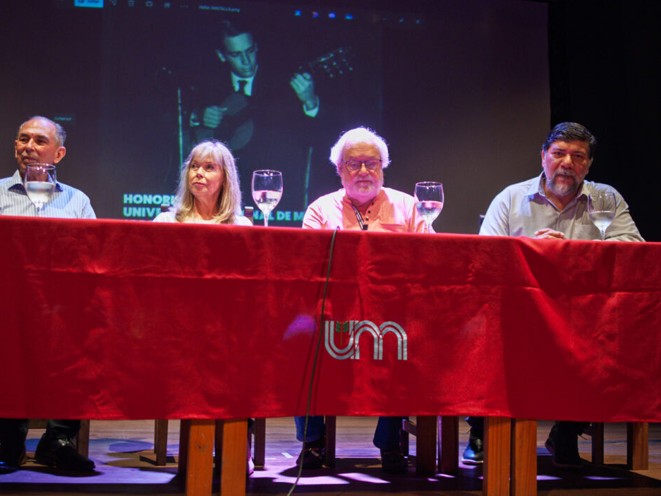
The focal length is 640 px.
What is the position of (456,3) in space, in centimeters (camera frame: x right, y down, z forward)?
(98, -191, 498)

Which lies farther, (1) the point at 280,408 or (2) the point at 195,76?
(2) the point at 195,76

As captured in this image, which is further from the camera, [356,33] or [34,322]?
[356,33]

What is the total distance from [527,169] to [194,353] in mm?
4086

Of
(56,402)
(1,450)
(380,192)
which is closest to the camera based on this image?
(56,402)

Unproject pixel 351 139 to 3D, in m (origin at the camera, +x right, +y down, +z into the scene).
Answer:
(0.08, -0.43, 2.53)

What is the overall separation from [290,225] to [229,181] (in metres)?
2.18

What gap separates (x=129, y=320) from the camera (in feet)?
5.13

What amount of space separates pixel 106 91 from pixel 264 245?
3.34m

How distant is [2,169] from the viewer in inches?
170

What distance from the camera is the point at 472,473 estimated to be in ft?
7.37

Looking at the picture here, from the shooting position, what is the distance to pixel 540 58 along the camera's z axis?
5.10 m

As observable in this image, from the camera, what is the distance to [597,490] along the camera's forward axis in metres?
2.06

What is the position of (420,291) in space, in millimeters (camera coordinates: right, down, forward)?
(239, 114, 1697)

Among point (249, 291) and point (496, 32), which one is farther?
point (496, 32)

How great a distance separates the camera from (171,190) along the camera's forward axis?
14.6ft

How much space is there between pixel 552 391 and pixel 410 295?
18.3 inches

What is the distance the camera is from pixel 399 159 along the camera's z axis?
488 cm

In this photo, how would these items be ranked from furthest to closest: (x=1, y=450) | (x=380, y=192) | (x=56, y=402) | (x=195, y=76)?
(x=195, y=76)
(x=380, y=192)
(x=1, y=450)
(x=56, y=402)

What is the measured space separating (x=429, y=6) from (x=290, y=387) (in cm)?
408

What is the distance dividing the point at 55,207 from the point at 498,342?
1894mm

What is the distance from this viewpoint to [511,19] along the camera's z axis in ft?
16.6

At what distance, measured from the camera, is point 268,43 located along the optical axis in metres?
4.63
